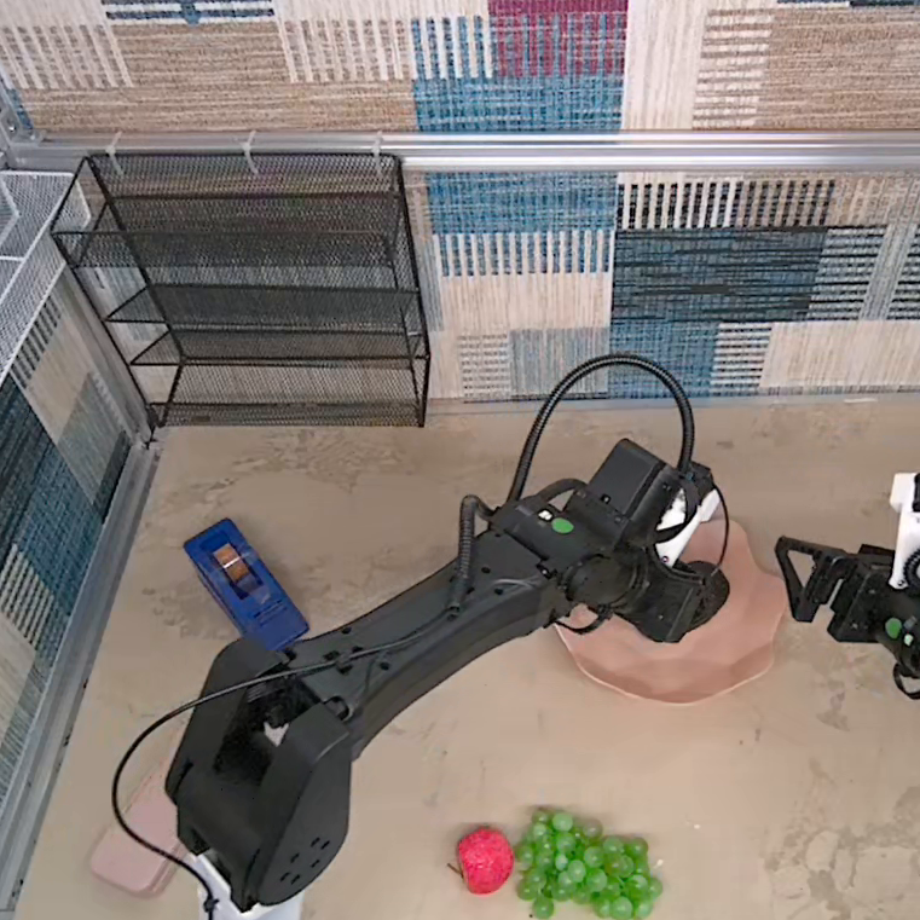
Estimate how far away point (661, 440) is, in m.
1.195
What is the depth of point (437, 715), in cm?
95.5
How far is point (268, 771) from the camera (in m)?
0.480
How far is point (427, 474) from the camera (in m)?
1.154
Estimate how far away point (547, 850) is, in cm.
81.5
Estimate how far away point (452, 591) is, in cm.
56.8
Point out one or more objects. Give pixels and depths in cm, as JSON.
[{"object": "green fake grape bunch", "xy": [562, 857], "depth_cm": 81.6}]
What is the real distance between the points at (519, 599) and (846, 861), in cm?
49.0
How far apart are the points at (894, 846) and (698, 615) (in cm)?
29.5
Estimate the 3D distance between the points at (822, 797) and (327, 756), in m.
0.601
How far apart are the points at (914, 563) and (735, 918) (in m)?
0.367
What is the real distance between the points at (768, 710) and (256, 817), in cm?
60.4
